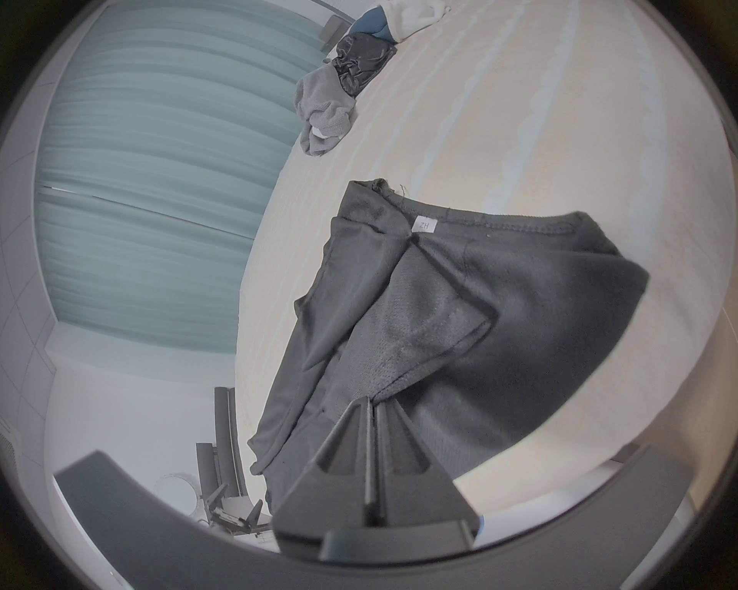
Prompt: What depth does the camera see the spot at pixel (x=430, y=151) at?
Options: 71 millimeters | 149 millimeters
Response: 149 millimeters

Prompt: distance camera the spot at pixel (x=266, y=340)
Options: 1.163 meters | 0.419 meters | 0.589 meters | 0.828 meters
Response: 0.419 meters

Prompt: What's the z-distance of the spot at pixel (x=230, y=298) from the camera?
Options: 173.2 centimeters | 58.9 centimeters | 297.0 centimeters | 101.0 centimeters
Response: 173.2 centimeters

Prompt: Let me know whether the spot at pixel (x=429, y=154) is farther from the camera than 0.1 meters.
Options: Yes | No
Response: Yes

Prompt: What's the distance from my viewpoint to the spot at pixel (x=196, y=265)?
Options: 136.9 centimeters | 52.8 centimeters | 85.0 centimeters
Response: 136.9 centimeters

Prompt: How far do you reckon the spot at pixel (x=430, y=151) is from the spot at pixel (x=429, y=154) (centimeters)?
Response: 0.4 centimeters

